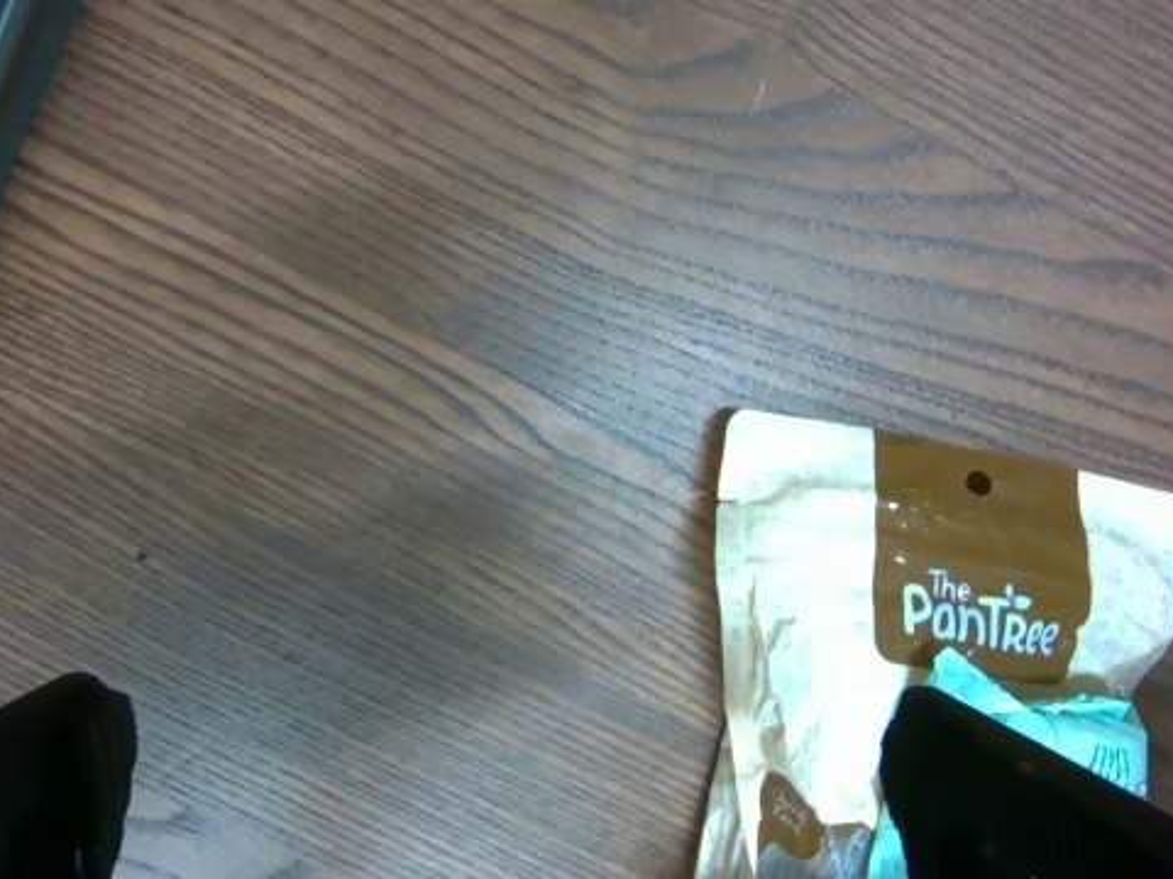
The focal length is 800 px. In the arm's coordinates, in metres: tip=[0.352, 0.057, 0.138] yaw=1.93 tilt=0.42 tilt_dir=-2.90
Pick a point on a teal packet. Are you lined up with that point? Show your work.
Teal packet: at (1088, 728)
Going straight down, the gripper lands at: (472, 533)
Gap right in the image ~ 0.182 m
Gap up in the image ~ -0.056 m
Image right, in the arm's axes = (cos(yaw), sin(yaw)) = (cos(1.93), sin(1.93)) = (-0.352, 0.936)
Image up, in the arm's axes = (-sin(yaw), cos(yaw)) = (-0.936, -0.352)
Move = gap right * image right + gap up * image up = 0.182 * (-0.352, 0.936) + (-0.056) * (-0.936, -0.352) = (-0.012, 0.190) m
New position = tip + move = (0.352, 0.057) + (-0.012, 0.190) = (0.340, 0.247) m
Distance to move = sqrt((-0.012)**2 + 0.190**2) = 0.190 m
Lined up (within 0.02 m)? 0.190 >= 0.02, so no
